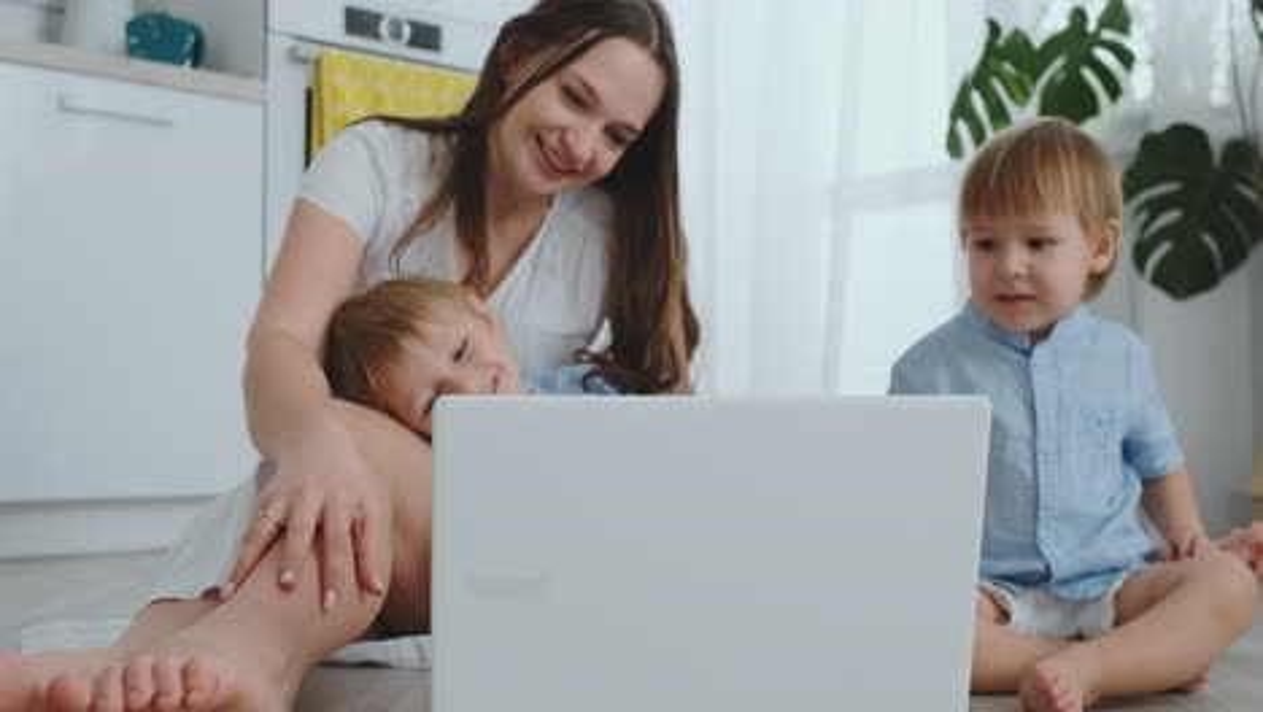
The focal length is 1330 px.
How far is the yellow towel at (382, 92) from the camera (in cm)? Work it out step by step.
Opposite edges: (308, 131), (477, 78)
Physical span: about 37.4 cm
Span in pixels = sqrt((477 - 308)^2 + (131 - 78)^2) = 177 px
Distance = focal length * physical span / span in pixels = 1330 * 37.4 / 177 = 281.0 cm
